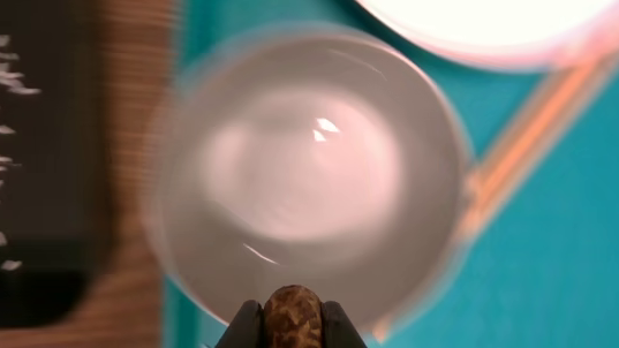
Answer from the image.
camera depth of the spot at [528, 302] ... 20.3 centimeters
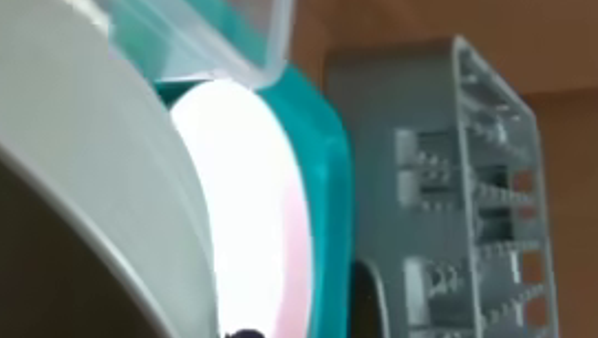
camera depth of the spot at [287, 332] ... 43.7 centimeters
